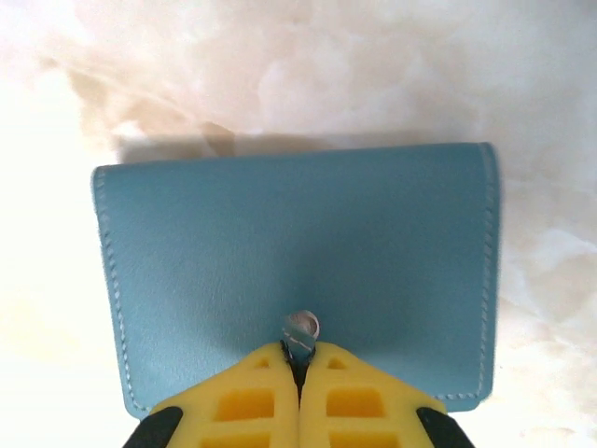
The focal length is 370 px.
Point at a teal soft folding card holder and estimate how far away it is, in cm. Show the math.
Pixel: (378, 240)
Edges: (109, 297), (496, 274)
Apparent size = √((496 − 109)² + (297 − 274)²) = 388 px
Physical size ≈ 10.2 cm
Distance from the camera = focal length × physical size / apparent size = 370 × 10.2 / 388 = 9.7 cm
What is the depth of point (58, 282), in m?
0.12
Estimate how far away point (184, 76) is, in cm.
9.7
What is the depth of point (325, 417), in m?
0.06
